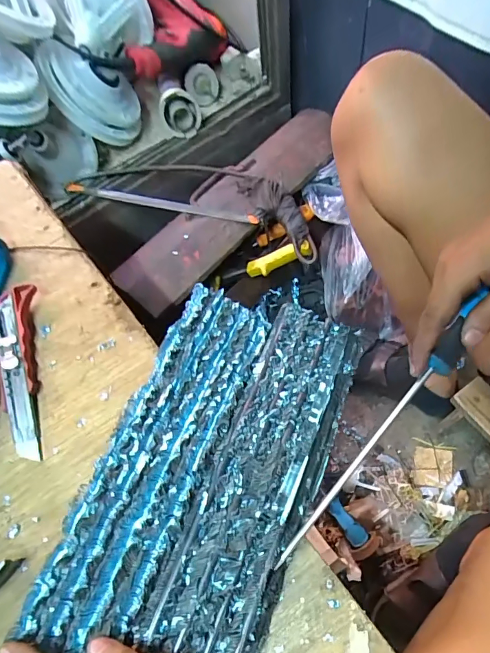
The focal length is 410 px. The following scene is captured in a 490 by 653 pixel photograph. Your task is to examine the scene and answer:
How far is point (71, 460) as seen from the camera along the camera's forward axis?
36.5cm

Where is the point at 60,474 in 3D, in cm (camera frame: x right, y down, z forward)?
(-15.6, 13.4, 35.9)

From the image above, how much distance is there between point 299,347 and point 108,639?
279 millimetres

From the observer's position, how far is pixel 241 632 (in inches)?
10.16

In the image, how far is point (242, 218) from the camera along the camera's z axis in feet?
2.22

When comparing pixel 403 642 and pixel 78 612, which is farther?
pixel 403 642

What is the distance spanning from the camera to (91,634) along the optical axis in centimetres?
25.9

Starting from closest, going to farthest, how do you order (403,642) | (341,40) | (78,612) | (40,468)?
(78,612)
(40,468)
(403,642)
(341,40)

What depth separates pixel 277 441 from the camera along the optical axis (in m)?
0.34

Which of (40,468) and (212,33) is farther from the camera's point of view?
(212,33)

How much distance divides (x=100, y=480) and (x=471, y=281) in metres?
0.31

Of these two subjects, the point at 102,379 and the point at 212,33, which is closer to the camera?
the point at 102,379

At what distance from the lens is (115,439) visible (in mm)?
331

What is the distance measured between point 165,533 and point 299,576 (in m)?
0.11

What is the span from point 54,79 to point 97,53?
0.224 ft

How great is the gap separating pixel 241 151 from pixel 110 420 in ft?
2.00

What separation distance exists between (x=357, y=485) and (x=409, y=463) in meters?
0.10

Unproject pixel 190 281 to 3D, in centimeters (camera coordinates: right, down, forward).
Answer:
(-7.1, -5.1, 63.3)

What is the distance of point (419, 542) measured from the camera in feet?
1.80

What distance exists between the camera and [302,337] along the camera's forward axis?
0.40 m

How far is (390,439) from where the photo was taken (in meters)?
0.66

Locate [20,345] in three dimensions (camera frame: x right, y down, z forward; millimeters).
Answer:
(-198, 27, 408)

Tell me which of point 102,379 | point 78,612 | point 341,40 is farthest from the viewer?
point 341,40
